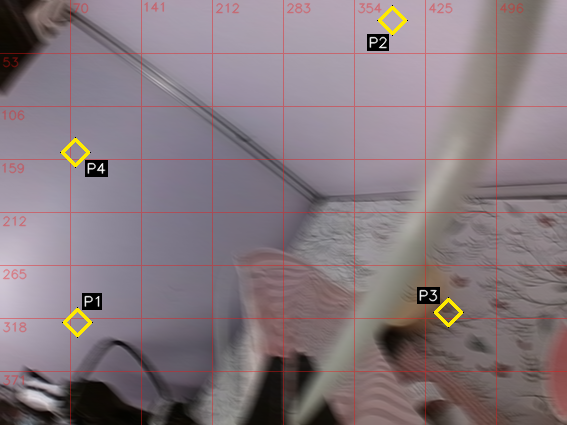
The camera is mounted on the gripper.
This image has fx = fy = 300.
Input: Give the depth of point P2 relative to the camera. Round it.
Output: 28 cm
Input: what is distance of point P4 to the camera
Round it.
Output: 63 cm
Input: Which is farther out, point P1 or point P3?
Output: point P1
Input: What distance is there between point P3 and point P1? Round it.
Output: 83 cm
